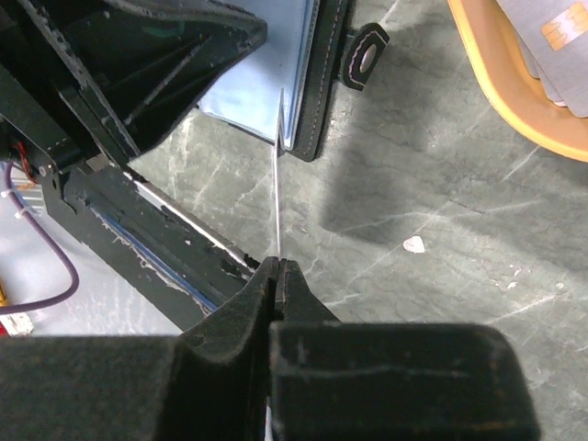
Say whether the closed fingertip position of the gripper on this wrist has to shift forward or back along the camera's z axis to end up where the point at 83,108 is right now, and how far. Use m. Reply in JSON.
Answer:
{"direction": "back", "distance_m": 0.024}

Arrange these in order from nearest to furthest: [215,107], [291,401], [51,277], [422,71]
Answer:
1. [291,401]
2. [422,71]
3. [215,107]
4. [51,277]

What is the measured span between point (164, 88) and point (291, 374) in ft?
0.50

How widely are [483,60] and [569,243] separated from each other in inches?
3.36

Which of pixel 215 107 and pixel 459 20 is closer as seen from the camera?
pixel 459 20

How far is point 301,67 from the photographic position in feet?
0.58

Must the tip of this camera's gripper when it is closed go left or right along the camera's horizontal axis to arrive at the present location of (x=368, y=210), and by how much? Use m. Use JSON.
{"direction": "right", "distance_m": 0.041}

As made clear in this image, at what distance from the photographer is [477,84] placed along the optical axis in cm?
14.5

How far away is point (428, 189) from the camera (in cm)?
17.2

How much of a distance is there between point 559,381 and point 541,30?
14.2cm

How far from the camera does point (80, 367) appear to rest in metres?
0.03

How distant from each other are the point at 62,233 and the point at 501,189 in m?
0.43

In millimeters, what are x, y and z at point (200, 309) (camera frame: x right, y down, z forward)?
(-73, 69, 313)

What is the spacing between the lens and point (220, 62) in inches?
6.64

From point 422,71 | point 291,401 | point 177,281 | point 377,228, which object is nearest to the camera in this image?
point 291,401

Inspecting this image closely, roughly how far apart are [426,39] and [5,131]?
15.79 inches

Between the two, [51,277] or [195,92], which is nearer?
[195,92]

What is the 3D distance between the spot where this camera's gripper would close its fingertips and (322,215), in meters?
0.07

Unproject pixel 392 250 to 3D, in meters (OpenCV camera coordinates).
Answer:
(0.048, 0.015, 0.195)

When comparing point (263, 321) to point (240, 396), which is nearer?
point (240, 396)

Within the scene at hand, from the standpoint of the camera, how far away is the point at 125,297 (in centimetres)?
39.5

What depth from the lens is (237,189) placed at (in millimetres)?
244

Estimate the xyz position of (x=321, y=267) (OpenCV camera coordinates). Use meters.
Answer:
(0.016, 0.027, 0.228)

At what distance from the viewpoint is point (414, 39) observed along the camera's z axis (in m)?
0.15

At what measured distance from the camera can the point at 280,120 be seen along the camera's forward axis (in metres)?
0.20

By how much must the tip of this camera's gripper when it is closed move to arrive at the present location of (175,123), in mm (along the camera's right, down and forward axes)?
(-45, -58, 16)

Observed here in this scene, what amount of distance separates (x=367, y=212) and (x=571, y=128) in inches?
3.81
